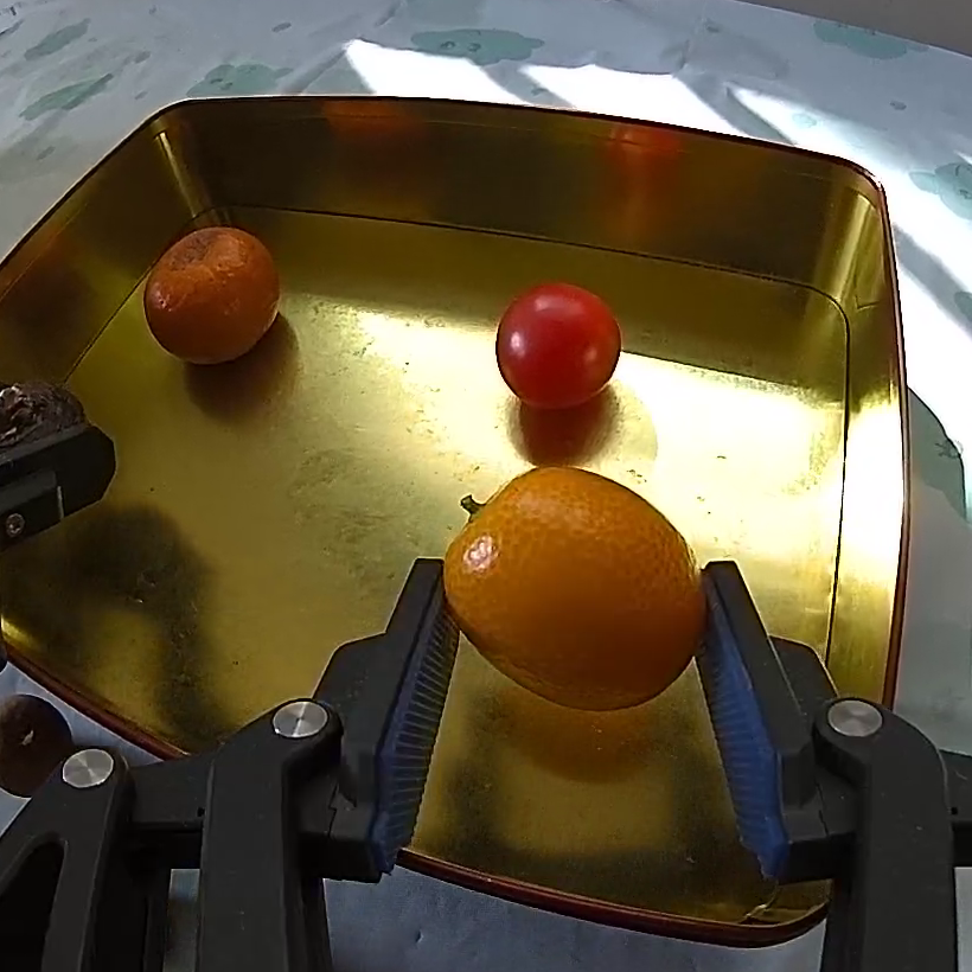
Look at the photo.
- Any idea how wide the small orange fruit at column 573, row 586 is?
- Approximately 3.9 cm
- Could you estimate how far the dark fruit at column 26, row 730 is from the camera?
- Approximately 11.3 cm
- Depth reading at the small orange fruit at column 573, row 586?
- Approximately 10.0 cm
